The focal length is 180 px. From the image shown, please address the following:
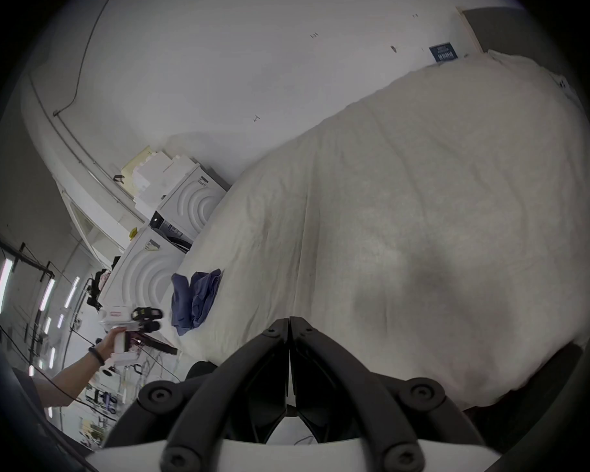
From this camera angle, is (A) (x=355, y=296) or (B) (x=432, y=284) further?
(A) (x=355, y=296)

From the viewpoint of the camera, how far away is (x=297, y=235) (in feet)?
1.213

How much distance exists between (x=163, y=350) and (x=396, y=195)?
1305mm

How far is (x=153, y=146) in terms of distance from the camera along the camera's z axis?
1305mm

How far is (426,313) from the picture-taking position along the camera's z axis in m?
0.147

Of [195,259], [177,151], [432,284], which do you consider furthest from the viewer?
[177,151]

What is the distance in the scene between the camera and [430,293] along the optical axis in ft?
0.510

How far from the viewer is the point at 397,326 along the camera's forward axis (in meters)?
0.159

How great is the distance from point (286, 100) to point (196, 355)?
1.305 metres

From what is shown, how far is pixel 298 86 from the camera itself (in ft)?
2.850

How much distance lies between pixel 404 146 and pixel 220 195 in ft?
4.515

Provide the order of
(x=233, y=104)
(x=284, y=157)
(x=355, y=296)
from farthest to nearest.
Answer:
(x=233, y=104)
(x=284, y=157)
(x=355, y=296)

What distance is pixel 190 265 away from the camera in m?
0.759

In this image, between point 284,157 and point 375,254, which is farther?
point 284,157

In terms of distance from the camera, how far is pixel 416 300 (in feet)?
0.533

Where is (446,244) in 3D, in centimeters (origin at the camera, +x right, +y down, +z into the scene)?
(17.9, 0.9, 17.0)

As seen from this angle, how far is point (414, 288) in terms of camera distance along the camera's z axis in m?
0.171

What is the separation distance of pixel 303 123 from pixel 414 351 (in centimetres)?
124.7

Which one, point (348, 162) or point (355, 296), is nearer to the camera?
point (355, 296)

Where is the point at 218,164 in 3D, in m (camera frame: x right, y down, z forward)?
(-0.650, -0.613, 1.410)

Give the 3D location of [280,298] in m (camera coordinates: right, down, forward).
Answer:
(-0.024, 0.103, 0.294)

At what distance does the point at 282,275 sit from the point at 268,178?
1.754 ft

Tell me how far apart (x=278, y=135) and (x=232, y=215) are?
72.9 centimetres
